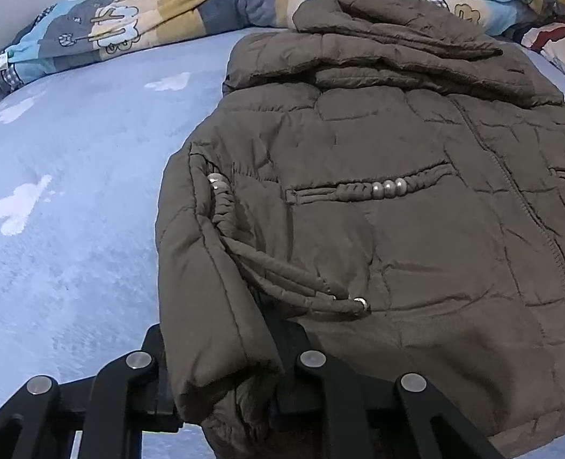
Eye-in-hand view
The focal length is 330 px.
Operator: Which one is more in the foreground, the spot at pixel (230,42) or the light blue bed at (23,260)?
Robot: The light blue bed at (23,260) is nearer the lens.
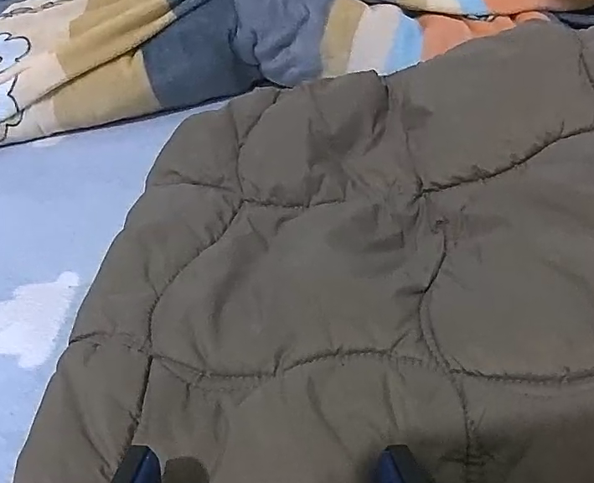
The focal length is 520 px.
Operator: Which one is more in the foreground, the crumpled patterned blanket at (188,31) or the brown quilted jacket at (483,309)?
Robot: The brown quilted jacket is nearer the lens.
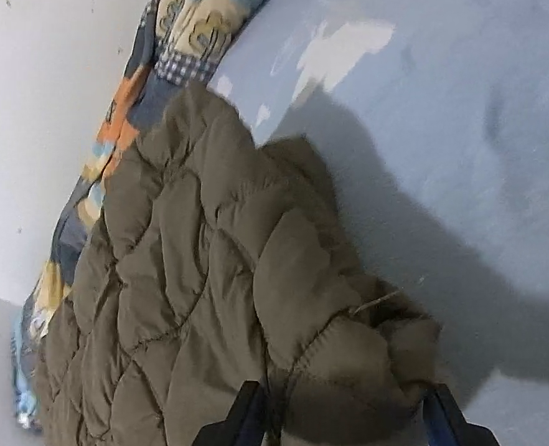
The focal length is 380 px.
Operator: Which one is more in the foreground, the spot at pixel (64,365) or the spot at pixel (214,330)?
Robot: The spot at pixel (214,330) is nearer the lens.
